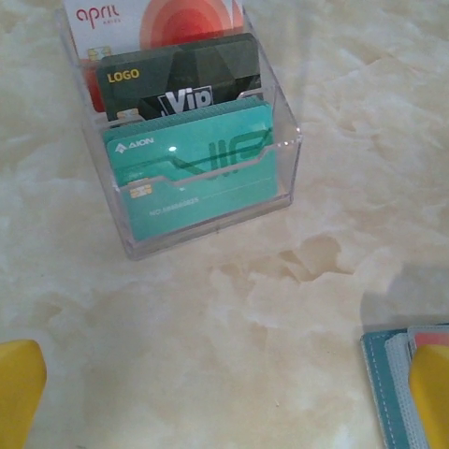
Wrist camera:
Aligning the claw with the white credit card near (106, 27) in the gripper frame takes 6.0 centimeters to the left and 8.2 centimeters up.
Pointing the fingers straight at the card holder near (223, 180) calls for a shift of 0.2 centimeters to the left and 0.7 centimeters up.
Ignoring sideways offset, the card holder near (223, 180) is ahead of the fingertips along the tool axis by 12.1 centimeters.
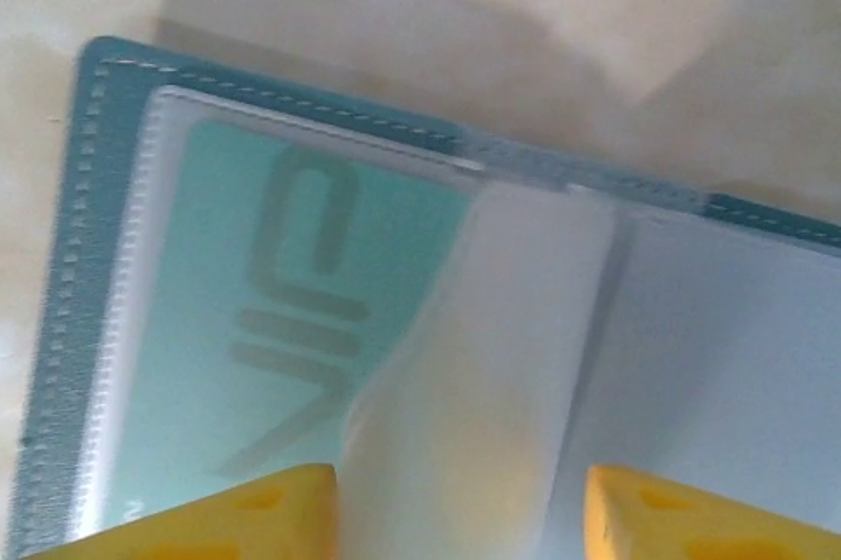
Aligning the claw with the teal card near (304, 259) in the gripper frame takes 2.5 centimeters to the left and 2.3 centimeters up.
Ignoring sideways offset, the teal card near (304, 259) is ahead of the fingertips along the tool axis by 2.8 centimeters.
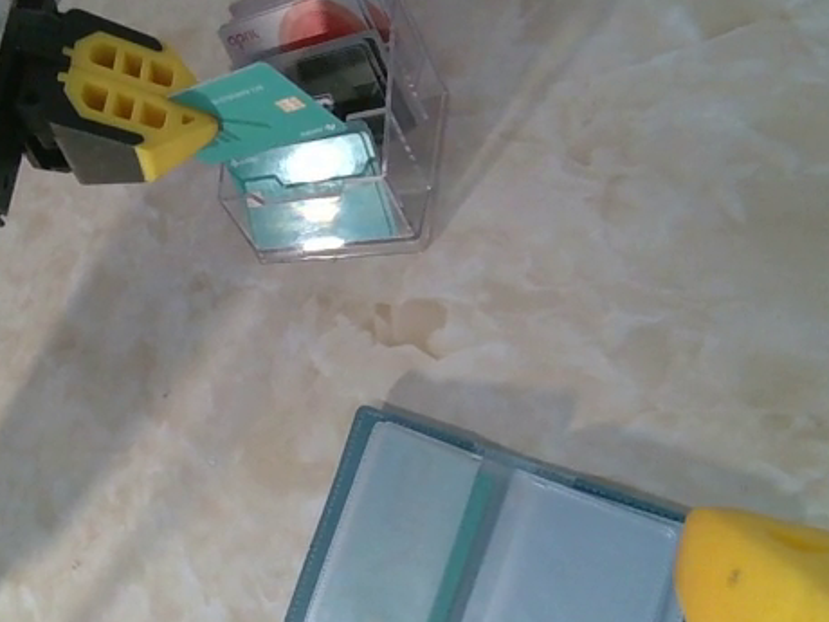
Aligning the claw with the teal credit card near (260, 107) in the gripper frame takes 2.7 centimeters to the left and 0.8 centimeters up.
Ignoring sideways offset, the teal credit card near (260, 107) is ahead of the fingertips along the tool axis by 22.5 centimeters.
